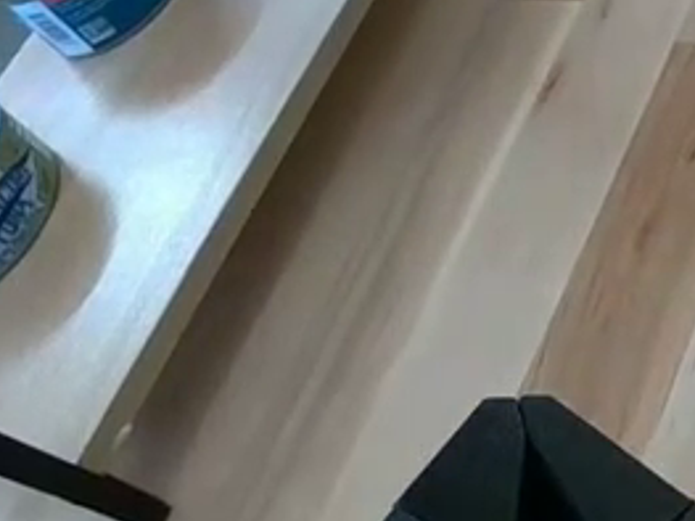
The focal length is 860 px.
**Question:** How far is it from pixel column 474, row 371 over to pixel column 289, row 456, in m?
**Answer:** 0.070 m

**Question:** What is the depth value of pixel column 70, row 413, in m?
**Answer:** 0.287 m

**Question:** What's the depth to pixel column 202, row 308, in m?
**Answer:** 0.348 m

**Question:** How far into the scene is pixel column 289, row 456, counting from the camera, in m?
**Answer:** 0.288 m

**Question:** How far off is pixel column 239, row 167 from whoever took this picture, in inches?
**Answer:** 12.2 in

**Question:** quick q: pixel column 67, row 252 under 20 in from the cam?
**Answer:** yes

